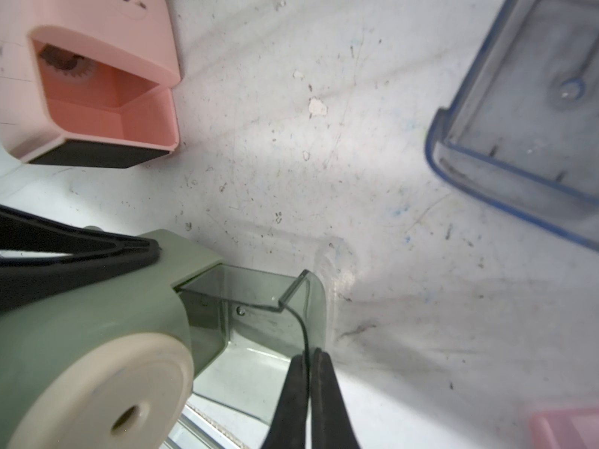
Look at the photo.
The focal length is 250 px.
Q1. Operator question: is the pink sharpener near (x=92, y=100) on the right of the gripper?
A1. no

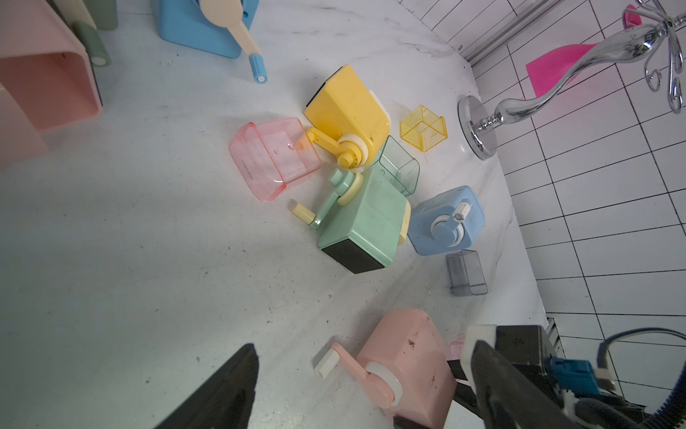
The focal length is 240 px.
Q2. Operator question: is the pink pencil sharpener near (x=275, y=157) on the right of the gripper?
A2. no

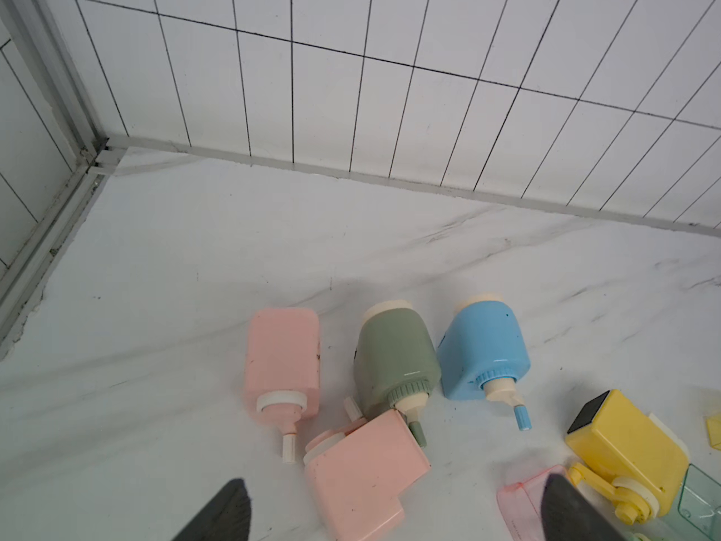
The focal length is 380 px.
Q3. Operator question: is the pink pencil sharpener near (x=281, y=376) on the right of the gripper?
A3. no

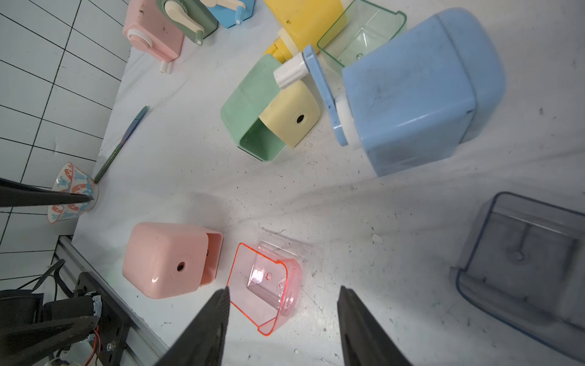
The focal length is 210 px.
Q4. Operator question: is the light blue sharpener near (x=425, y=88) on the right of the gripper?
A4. yes

